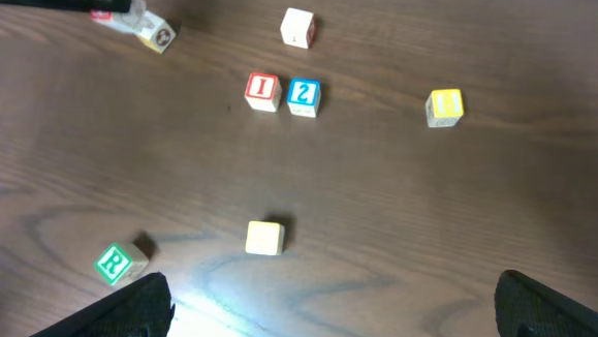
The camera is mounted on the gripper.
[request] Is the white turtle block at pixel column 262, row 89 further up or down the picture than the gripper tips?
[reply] The white turtle block at pixel column 262, row 89 is further up in the picture.
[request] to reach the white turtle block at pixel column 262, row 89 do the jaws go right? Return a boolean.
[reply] false
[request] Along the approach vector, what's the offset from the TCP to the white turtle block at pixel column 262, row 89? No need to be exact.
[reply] Around 294 millimetres forward.
